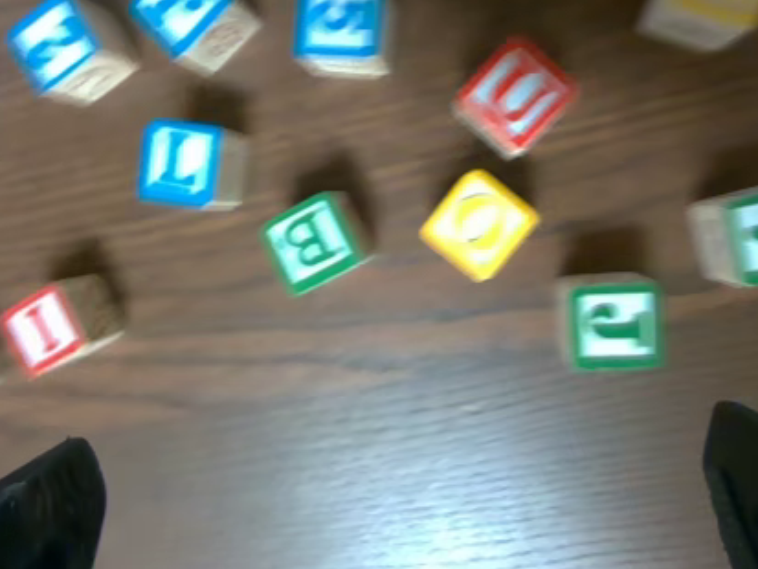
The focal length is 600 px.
(1) vertical offset, wrist-cam image, gripper line to the red-lettered cube at <518, 94>
a) up: 1.4 in
b) down: 1.4 in
Solution: a
(2) If we only count the gripper's forward direction, how far is the red-lettered cube at <518, 94> from the fingertips?
a) 2.0 in
b) 1.2 in
c) 3.3 in
d) 5.5 in
Solution: d
(3) For the red-lettered cube at <518, 94>, what's the left/right correction for the gripper?
a) right: 1.8 in
b) left: 1.8 in
Solution: a
